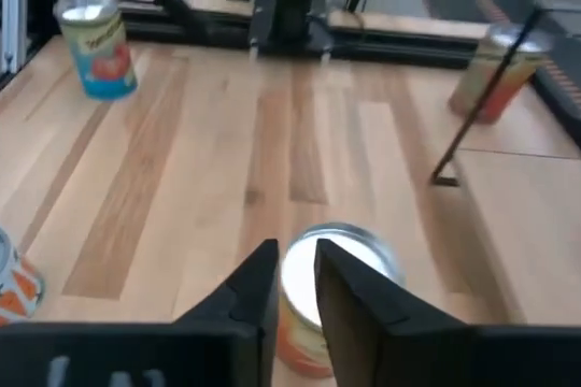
Input: Which way, right or left in the camera view, would the silver-topped can at (x=89, y=17) need to slide to close the horizontal gap with the corn can at (x=498, y=41)?
Output: Right.
Input: To set a block down between the corn can at (x=498, y=41) and the silver-topped can at (x=89, y=17) in the image, which side of the silver-topped can at (x=89, y=17) should it go on, right or left?
Output: Right.
